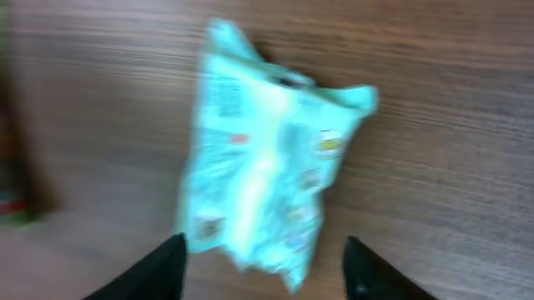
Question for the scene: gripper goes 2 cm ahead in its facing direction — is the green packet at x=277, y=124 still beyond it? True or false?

true

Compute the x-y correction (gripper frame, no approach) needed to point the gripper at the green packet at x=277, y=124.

right 0.5 cm / up 3.2 cm

